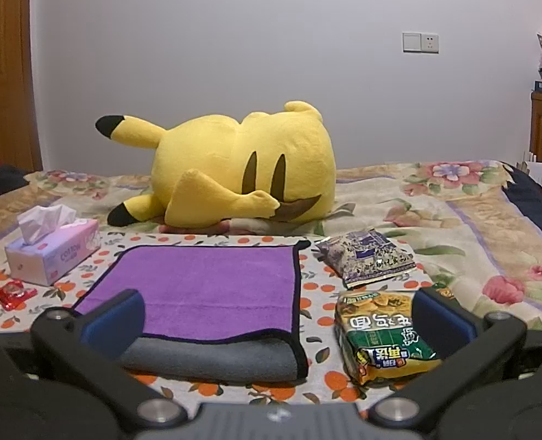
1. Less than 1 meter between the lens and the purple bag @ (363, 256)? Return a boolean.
True
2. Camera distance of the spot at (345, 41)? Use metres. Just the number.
1.661
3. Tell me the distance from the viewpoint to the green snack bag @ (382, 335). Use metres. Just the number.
0.371
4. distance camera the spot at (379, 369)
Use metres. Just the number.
0.346
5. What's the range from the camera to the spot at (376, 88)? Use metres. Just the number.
1.716
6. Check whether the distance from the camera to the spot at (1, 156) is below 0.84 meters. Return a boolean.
False
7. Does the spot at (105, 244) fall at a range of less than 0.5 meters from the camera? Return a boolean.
False
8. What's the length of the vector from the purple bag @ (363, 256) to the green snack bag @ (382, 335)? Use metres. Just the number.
0.210
